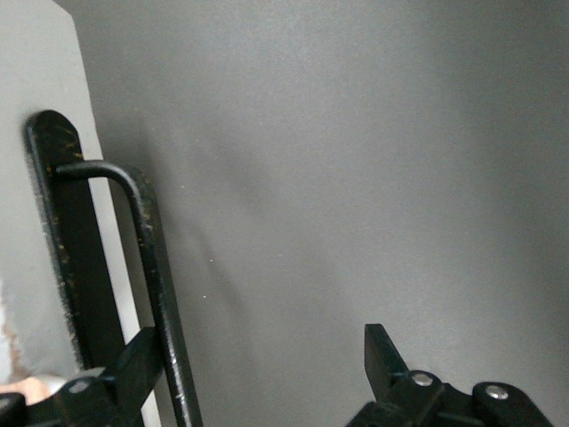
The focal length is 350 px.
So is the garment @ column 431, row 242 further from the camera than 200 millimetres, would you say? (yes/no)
The camera can't see the garment from here.

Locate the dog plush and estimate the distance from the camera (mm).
This photo doesn't show any dog plush.

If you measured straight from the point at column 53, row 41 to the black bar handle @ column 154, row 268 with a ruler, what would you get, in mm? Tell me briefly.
Somewhere around 114 millimetres.

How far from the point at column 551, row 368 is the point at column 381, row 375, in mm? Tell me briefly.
Just about 276 millimetres.

